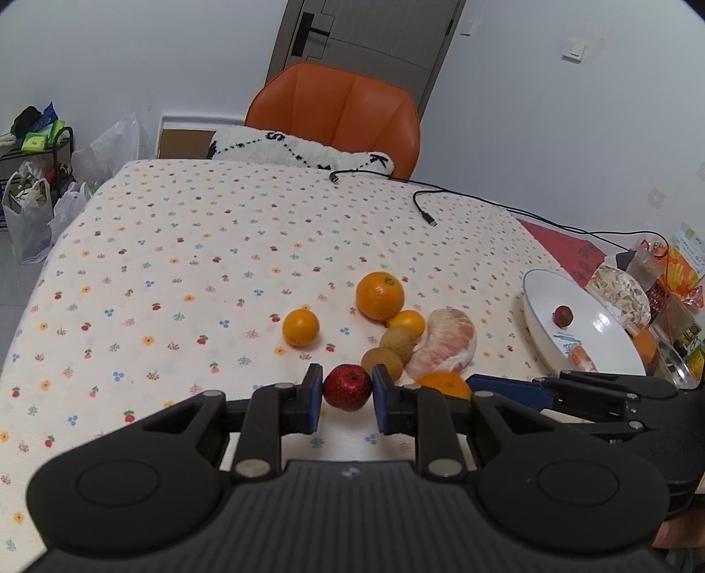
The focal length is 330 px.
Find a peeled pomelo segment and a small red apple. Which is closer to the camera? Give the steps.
Peeled pomelo segment: at (449, 349), depth ≈ 23.5 cm
Small red apple: at (346, 385), depth ≈ 14.0 cm
Depths: 14.0 < 23.5
Answer: small red apple
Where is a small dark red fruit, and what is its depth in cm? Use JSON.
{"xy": [562, 315], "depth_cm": 32.9}
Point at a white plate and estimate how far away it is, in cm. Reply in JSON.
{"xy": [610, 349], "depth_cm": 31.8}
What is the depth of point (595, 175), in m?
0.801
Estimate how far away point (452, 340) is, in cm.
24.4
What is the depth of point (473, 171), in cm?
134.1
